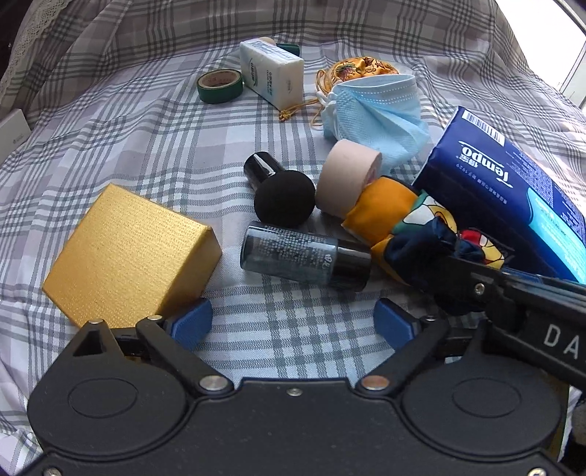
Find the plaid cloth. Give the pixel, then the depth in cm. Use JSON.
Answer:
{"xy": [121, 121], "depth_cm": 22.6}

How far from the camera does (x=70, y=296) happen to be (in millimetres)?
109

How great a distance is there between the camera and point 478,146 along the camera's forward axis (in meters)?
0.144

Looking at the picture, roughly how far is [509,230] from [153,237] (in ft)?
0.668

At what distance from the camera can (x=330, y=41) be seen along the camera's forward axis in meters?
0.322

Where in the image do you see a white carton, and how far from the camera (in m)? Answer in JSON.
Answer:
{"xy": [271, 74], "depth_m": 0.208}

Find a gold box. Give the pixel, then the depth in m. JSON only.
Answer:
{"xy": [132, 252], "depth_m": 0.124}

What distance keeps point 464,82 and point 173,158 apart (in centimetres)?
44.0

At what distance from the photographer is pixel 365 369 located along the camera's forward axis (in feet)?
0.450

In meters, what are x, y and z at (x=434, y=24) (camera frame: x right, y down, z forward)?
(0.229, -0.354, 0.299)

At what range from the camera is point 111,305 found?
0.110m

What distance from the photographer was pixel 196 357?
2.75 inches

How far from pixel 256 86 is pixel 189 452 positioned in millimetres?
280

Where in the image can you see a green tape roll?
(219, 85)

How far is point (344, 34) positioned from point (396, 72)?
184mm

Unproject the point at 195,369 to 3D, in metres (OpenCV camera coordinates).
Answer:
(-0.027, 0.035, 0.064)

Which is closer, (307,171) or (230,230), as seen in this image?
(230,230)

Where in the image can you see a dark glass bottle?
[303,254]

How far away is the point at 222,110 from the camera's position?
23.4 cm

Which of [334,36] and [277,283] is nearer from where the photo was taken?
[277,283]

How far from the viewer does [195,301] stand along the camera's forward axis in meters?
0.130

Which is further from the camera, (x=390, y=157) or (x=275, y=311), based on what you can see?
(x=390, y=157)
